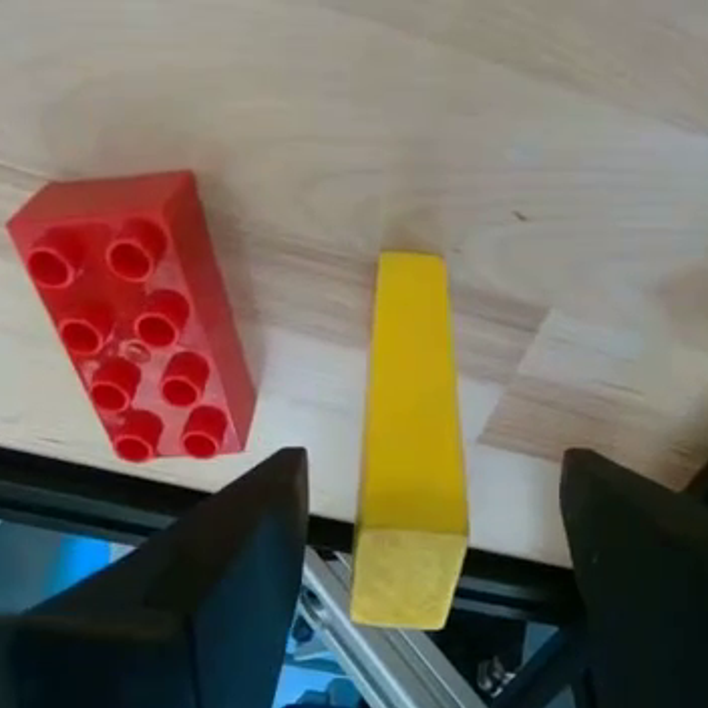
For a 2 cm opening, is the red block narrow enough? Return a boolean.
false
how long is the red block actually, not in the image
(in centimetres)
6.4
